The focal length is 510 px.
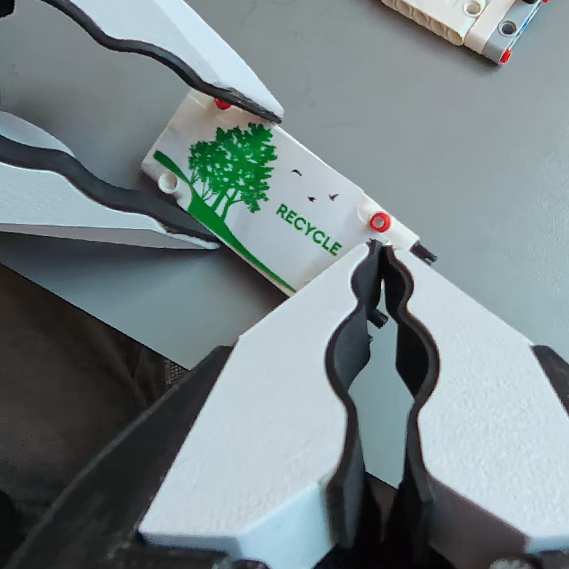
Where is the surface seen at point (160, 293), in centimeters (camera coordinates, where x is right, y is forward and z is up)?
(-3.8, 17.9, -0.3)

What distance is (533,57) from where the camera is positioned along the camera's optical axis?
18.8 centimetres

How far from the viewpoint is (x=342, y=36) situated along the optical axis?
20.2 cm

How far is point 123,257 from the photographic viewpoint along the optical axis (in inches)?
7.26

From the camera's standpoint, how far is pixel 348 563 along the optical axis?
0.490 ft

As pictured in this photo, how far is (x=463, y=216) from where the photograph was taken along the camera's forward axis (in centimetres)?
17.3

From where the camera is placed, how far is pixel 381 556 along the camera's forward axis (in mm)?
151

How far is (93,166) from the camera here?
0.197m

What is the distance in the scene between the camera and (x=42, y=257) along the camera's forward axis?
0.618 ft

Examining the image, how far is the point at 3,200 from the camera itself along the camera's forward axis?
5.92 inches
